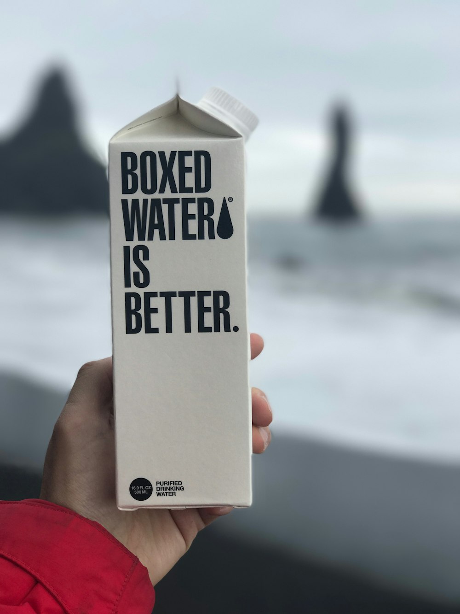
the water carton at 180,306 real width: 6 cm
spatial distance the white carton cap at 229,111 to the water carton at 180,306: 9 cm
the water carton at 180,306 vs the white carton cap at 229,111 bigger: the water carton
camera range to the white carton cap at 229,111: 37 cm
